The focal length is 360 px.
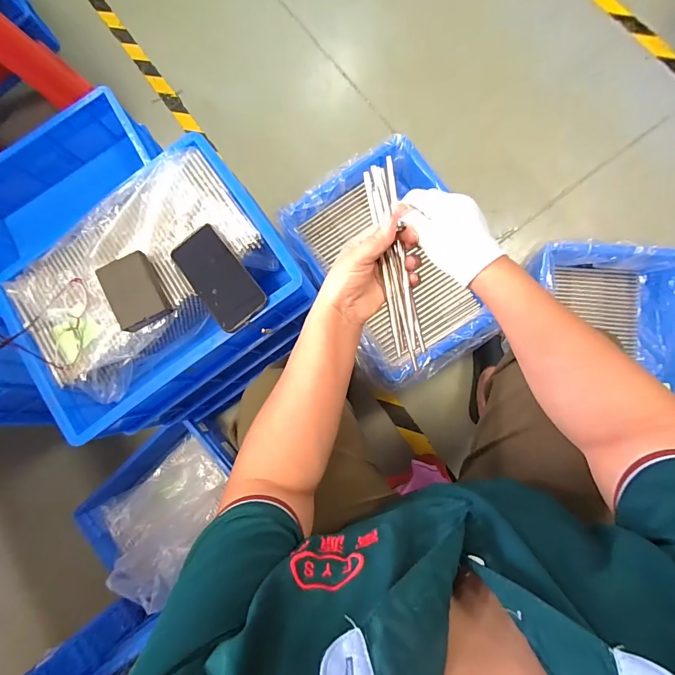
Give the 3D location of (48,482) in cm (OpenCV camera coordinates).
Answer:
(-77.5, 38.9, 96.4)

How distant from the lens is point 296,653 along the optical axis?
191 mm

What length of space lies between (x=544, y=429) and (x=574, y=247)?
51.5 centimetres

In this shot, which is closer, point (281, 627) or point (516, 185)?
point (281, 627)

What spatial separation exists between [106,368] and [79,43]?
1148mm

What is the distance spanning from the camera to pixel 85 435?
50.5 centimetres

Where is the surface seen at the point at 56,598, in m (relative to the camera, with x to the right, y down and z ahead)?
(-0.767, 0.714, 0.983)

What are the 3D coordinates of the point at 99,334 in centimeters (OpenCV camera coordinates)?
(-35.3, -0.5, 53.3)

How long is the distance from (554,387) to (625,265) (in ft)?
1.972

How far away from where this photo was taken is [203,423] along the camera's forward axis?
0.824 meters

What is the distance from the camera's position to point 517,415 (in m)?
0.433

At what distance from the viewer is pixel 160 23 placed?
1051 millimetres

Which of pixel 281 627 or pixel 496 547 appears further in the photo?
pixel 496 547

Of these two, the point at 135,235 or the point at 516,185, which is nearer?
the point at 135,235

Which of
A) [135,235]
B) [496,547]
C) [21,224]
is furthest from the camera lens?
[21,224]

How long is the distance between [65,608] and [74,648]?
1.662ft

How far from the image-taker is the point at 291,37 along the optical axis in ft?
3.240

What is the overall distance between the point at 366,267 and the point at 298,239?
0.378 m

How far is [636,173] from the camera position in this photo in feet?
2.854

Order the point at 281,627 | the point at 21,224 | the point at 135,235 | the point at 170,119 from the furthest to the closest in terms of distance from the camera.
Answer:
the point at 170,119
the point at 21,224
the point at 135,235
the point at 281,627

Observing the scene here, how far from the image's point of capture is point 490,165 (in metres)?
0.893

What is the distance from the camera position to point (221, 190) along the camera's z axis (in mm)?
540

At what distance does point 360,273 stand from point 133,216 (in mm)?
399
